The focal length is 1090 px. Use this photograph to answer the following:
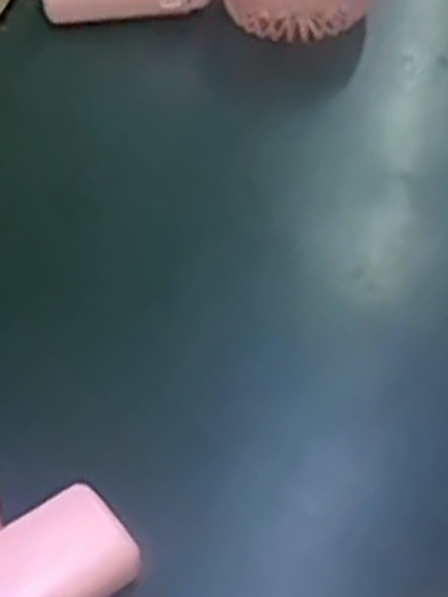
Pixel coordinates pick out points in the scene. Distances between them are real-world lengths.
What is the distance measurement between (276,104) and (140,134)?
75 mm

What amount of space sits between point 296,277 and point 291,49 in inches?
5.81

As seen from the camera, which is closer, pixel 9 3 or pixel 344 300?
pixel 344 300

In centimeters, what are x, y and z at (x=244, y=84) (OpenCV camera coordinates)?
(1.0, -11.3, 59.5)

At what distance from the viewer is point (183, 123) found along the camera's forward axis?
0.574m

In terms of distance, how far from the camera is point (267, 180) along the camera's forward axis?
555 mm

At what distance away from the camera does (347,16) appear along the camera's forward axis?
1.993 feet

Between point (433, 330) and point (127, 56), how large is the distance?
22.7 cm

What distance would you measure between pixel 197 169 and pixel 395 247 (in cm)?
10.6

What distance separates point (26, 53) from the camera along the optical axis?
0.597 m

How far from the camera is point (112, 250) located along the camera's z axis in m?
0.532

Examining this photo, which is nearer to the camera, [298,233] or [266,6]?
[298,233]

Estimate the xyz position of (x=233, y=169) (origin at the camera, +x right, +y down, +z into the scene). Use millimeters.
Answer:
(4, -65, 559)

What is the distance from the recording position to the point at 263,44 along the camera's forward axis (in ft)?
2.005

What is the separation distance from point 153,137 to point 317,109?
0.288 feet

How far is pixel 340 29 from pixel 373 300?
0.170 meters

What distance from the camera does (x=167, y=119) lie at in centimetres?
57.5

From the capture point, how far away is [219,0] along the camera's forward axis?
617 millimetres

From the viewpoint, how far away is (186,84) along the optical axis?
1.940ft

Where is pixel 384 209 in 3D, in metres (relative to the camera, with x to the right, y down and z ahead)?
(0.079, -0.044, 0.555)

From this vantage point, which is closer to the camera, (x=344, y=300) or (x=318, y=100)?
(x=344, y=300)
